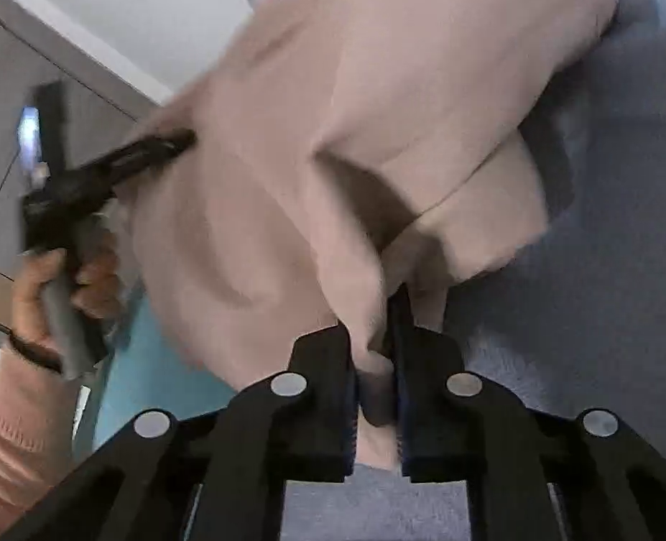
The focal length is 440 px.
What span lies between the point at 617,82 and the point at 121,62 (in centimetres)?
123.6

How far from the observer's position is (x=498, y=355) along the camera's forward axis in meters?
0.118

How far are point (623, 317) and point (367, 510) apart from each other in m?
0.095

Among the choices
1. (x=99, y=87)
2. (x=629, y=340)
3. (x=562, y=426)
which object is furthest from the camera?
(x=99, y=87)

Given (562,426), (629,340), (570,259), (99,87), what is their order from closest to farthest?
(562,426)
(629,340)
(570,259)
(99,87)

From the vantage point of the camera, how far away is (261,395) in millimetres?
79

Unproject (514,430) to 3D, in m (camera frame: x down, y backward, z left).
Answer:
(0.027, -0.065, -0.029)

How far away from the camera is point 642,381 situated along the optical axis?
0.084 meters

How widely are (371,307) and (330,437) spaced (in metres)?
0.038

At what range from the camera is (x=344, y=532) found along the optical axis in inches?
5.11

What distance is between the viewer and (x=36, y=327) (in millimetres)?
285

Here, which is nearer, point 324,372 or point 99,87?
point 324,372

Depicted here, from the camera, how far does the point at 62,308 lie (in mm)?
276

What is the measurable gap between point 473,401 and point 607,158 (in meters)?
0.086

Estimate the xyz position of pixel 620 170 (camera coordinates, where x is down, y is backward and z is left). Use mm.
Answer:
(-26, -105, -82)

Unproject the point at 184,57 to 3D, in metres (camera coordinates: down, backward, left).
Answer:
(-0.395, -0.747, 0.295)

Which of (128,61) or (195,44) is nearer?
(195,44)

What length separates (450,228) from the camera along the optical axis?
4.74 inches

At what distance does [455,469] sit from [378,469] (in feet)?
0.231

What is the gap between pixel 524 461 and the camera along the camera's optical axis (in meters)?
0.059

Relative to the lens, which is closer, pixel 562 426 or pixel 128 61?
pixel 562 426

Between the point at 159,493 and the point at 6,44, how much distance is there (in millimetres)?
1302

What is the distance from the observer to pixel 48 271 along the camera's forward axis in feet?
0.880
